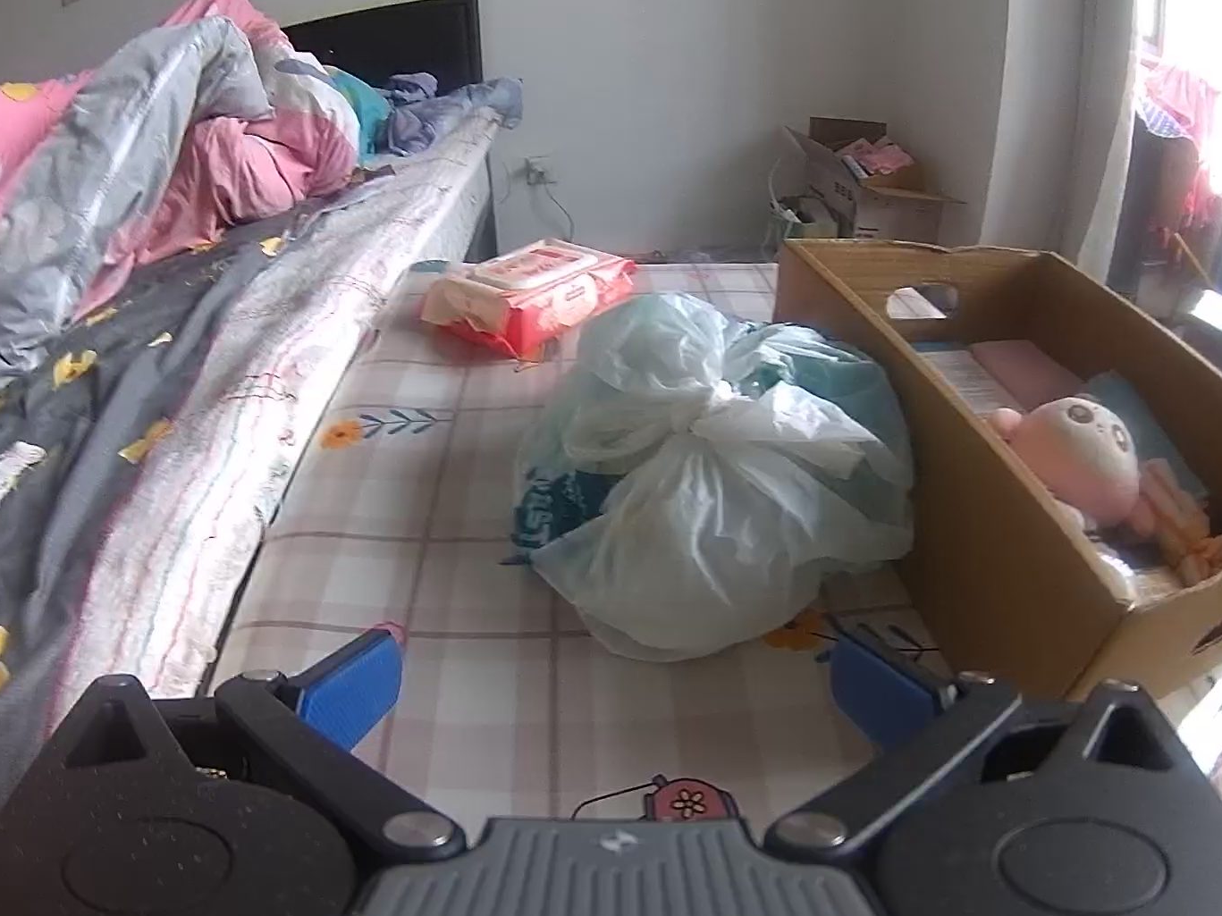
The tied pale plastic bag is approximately 8.7 in in width.
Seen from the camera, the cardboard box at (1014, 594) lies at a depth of 10.2 in.
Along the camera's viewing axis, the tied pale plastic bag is 12.6 in out.
